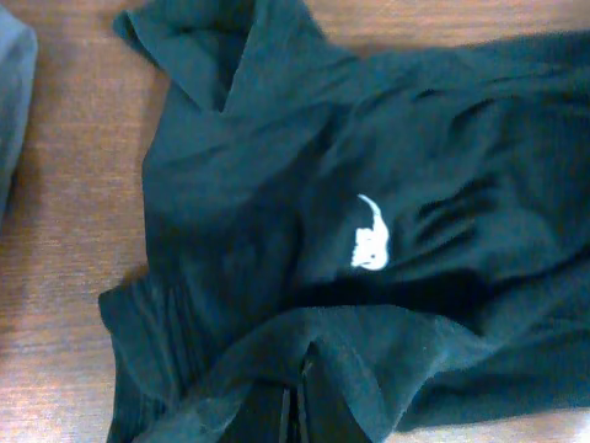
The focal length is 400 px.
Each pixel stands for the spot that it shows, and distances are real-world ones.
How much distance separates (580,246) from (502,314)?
6.3cm

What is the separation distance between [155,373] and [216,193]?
9.1cm

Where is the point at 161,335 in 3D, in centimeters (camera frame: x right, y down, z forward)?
(-6.2, 5.3, 18.6)

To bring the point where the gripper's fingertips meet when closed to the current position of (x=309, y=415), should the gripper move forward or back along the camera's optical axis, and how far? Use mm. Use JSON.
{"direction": "back", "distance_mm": 33}

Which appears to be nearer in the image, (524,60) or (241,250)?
(241,250)

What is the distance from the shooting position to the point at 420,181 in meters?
0.21

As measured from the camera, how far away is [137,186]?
8.29 inches

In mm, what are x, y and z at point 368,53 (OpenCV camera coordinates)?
(43, -98, 231)

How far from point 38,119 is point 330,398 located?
0.22 m

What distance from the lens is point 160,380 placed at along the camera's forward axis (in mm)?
182

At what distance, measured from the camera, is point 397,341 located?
0.18 meters

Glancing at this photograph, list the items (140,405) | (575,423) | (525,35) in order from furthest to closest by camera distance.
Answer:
(525,35) → (575,423) → (140,405)

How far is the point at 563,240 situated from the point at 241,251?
0.17 metres

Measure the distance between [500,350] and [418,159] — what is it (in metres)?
0.11

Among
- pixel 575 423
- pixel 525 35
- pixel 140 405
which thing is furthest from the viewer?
pixel 525 35

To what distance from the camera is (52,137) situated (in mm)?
211

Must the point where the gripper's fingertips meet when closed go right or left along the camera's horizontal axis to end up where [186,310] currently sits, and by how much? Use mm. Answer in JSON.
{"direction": "left", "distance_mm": 51}

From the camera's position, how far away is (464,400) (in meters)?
0.20

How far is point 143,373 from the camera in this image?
183 millimetres

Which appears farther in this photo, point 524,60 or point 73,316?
point 524,60

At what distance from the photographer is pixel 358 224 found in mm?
193

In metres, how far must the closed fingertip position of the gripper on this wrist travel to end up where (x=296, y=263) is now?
0.10

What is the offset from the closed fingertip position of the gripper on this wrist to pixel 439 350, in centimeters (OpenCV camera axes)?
(6.5, 2.4, 8.3)

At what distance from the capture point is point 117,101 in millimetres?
217

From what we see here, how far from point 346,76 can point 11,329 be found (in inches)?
8.31

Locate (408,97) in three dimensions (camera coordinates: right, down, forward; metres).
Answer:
(0.063, -0.068, 0.219)

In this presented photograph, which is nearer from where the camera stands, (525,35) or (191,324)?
(191,324)
